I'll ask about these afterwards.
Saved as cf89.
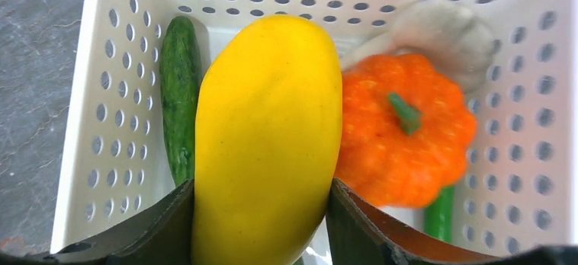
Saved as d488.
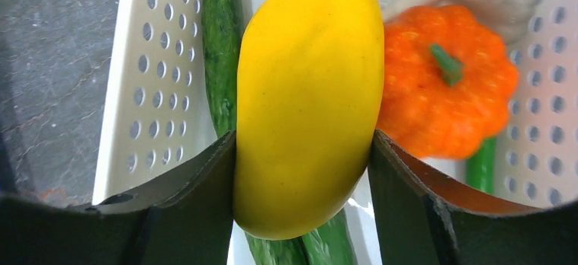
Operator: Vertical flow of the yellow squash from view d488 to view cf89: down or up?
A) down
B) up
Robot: A
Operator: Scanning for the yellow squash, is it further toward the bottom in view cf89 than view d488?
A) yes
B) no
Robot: A
